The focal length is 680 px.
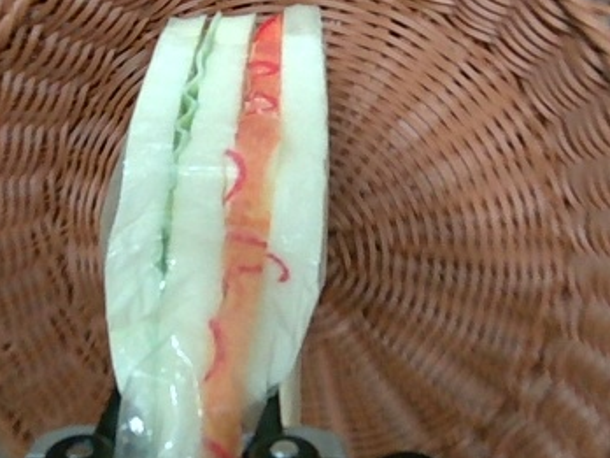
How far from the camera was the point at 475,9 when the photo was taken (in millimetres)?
246

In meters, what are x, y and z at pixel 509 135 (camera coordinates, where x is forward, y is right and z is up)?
(0.265, 0.078, 0.036)

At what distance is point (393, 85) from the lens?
268 mm

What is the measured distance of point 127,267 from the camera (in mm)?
151

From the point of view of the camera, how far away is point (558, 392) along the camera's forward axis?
10.72 inches

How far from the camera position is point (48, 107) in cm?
28.1

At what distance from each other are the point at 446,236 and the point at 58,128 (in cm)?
17.2

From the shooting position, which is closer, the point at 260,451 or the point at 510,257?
the point at 260,451

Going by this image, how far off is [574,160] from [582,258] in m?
0.038

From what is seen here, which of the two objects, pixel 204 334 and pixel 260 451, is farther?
pixel 204 334

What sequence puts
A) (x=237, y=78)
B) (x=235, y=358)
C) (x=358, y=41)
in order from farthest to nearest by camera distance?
1. (x=358, y=41)
2. (x=237, y=78)
3. (x=235, y=358)

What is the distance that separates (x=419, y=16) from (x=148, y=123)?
138 mm

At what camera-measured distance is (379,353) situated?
295 millimetres

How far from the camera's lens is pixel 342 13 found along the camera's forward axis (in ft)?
0.871

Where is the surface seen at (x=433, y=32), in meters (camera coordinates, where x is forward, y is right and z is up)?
(0.263, 0.050, 0.076)

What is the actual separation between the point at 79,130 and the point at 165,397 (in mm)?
191

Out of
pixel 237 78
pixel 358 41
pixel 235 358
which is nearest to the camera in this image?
pixel 235 358

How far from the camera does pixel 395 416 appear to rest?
29.9 centimetres

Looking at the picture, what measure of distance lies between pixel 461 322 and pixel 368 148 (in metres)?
0.080

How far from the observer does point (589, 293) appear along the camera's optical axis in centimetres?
26.5

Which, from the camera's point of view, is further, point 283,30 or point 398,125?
point 398,125

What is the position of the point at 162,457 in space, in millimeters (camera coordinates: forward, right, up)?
(133, -28, -44)

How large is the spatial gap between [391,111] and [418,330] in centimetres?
9.2
